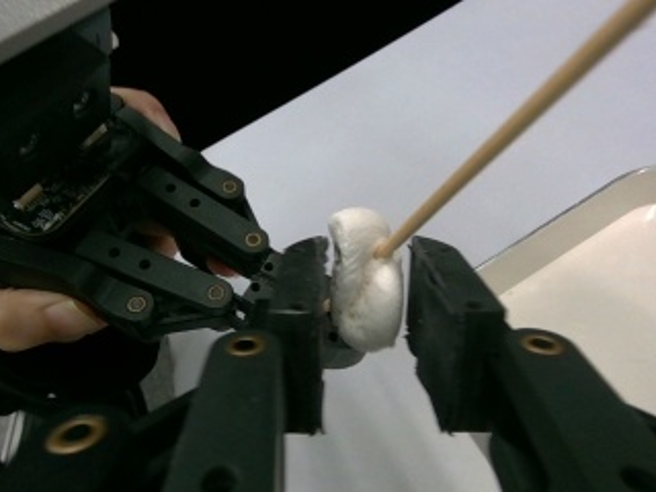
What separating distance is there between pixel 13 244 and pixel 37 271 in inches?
0.43

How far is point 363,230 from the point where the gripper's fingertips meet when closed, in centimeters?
1.4

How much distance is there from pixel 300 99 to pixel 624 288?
36.3cm

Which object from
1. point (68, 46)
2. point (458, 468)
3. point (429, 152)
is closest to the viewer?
point (68, 46)

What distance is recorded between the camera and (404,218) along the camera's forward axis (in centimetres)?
27.9

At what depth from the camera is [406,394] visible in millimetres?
199

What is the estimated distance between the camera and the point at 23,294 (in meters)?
0.146

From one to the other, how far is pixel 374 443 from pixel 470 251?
112mm

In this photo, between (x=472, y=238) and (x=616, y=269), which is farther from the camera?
(x=472, y=238)

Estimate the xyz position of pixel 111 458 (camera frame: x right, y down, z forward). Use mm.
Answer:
(-25, 25, 51)

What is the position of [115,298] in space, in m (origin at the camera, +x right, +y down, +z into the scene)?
(-0.063, 0.015, 0.131)

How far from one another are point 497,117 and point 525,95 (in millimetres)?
29

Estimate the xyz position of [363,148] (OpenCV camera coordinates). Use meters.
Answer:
(0.029, -0.078, 0.355)

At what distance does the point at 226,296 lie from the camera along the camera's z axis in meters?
0.133

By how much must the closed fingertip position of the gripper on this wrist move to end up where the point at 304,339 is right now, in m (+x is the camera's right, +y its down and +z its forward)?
(-0.013, 0.009, -0.040)

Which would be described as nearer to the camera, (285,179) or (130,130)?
(130,130)

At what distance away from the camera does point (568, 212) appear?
0.208 meters

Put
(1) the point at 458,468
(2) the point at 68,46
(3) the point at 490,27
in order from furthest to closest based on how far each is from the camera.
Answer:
(3) the point at 490,27 → (1) the point at 458,468 → (2) the point at 68,46

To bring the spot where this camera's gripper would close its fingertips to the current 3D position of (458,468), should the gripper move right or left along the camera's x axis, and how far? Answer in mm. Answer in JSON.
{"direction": "right", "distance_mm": 41}

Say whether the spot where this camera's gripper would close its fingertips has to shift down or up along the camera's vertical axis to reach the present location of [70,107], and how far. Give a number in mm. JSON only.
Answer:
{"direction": "up", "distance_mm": 44}

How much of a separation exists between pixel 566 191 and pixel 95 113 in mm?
229

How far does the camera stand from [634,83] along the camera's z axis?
283mm

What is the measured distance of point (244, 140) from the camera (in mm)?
452

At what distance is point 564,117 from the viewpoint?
28.6 cm

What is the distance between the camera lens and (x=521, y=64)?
13.75 inches

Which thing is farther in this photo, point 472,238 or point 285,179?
point 285,179
